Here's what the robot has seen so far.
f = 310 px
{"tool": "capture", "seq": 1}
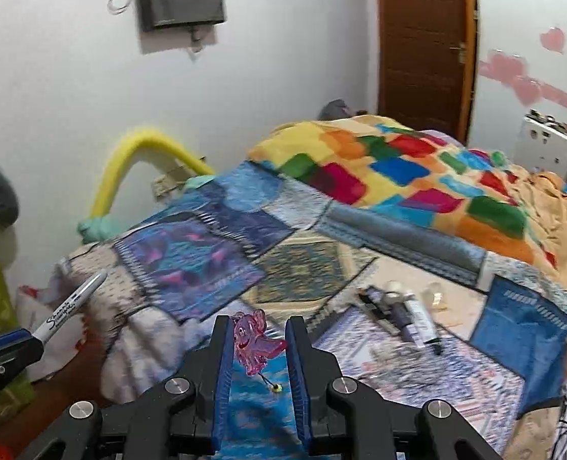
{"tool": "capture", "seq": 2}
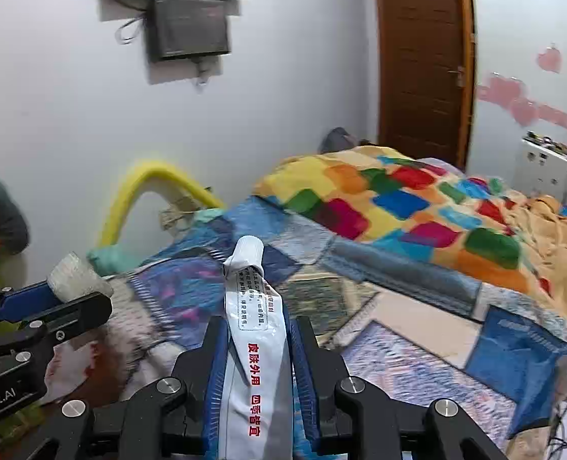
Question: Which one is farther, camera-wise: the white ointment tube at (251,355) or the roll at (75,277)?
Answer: the roll

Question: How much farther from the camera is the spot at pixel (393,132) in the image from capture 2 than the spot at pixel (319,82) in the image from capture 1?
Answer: 0.73 m

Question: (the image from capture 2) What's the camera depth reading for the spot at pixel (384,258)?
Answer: 0.68 m

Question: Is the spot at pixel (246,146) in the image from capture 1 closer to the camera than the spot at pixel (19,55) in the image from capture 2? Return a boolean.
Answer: false

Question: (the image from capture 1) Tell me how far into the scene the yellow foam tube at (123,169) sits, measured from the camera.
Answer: 1.14 m

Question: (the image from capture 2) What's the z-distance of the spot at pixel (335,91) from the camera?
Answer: 2.24 m

